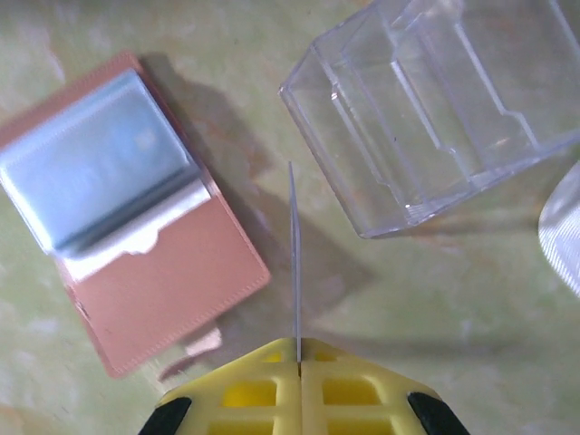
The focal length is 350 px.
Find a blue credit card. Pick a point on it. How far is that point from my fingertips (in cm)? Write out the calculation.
Where the fingertips would meet: pixel (299, 356), depth ≈ 9.3 cm
Blue credit card: pixel (110, 158), depth ≈ 19.6 cm
Forward = object depth − fingertip depth = 19.6 − 9.3 = 10.3 cm
Right of the fingertips ≈ -10.4 cm
Down from the fingertips ≈ -7.0 cm
Total distance = √(forward² + right² + down²) = √(10.3² + (-10.4)² + (-7.0)²) = 16.2 cm
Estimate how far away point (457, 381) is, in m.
0.221
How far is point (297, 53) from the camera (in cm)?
21.4
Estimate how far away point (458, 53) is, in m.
0.217
